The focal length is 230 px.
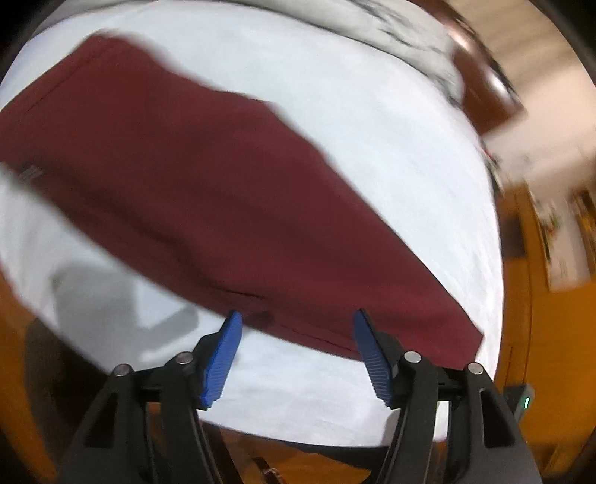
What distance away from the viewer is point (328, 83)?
0.31 metres

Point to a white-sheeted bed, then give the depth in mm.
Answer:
[373, 130], 336 mm

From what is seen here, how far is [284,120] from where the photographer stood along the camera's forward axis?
0.23m

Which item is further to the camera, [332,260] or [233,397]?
[332,260]

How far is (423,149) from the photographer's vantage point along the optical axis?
0.44 meters

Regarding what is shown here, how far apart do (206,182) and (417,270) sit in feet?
0.92

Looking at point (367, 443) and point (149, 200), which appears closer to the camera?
point (149, 200)

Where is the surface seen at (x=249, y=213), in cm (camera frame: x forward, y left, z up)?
(17.5, 3.8, 3.0)

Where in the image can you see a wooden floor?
(551, 335)

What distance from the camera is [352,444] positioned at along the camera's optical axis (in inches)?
7.21

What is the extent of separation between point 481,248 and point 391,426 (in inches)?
21.64

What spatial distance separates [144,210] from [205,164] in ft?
0.20

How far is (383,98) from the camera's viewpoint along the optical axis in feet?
1.33

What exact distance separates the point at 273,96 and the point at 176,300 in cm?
24.7

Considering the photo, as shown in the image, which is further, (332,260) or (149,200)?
(332,260)

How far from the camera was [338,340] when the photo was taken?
0.637 feet

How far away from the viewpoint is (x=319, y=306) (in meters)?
0.19

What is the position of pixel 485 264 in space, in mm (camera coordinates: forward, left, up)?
(501, -549, -35)

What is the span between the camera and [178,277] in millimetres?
146
